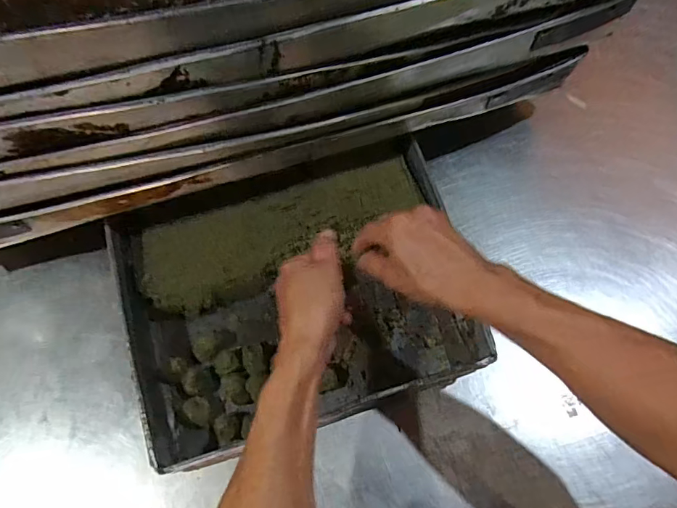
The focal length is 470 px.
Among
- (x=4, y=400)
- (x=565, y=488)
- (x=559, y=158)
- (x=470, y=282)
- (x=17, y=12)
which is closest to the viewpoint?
(x=470, y=282)

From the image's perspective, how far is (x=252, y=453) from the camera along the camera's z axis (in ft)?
1.123

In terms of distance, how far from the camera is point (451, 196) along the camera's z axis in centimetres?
61.3

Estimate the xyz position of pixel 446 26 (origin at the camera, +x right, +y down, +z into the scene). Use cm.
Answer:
(9.8, -20.6, 42.5)

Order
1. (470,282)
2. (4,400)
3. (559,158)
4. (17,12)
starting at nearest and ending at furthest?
(470,282), (17,12), (4,400), (559,158)

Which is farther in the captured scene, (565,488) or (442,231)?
(565,488)

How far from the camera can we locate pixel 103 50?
1.146 feet

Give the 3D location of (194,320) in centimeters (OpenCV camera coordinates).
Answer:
(-16.4, 7.6, 53.5)

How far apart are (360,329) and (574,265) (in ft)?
0.886

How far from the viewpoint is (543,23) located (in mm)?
470

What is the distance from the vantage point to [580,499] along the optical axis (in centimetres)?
46.8

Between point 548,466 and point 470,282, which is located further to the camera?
point 548,466

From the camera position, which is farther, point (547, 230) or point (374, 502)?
point (547, 230)

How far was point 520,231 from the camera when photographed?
0.602 metres

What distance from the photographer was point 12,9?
0.414m

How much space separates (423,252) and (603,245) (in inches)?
12.98

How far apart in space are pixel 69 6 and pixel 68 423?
0.421 metres

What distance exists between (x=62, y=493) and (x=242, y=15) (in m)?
0.499

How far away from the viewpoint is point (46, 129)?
0.391 metres

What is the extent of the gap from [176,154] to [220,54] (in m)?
0.123

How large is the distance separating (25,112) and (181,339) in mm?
288

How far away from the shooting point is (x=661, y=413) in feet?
0.968

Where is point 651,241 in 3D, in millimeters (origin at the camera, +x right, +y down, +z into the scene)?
(381, -15, 568)
